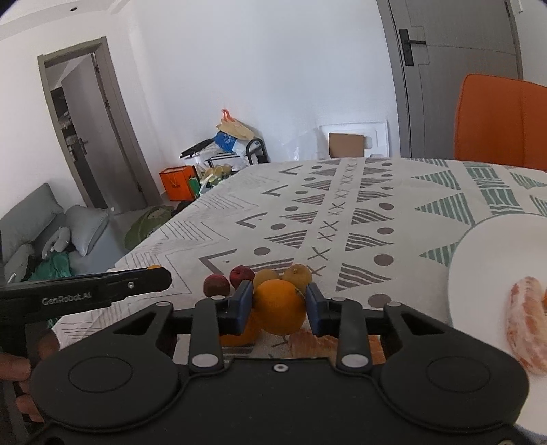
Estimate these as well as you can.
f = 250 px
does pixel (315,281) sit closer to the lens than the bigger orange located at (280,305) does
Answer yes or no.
No
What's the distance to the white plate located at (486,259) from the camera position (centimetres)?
About 15.7cm
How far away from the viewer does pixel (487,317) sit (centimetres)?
About 13.0cm
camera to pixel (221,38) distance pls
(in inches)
About 58.6in
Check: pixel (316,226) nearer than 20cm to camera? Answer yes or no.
No
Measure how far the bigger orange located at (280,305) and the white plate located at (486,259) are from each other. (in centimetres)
About 17.2cm
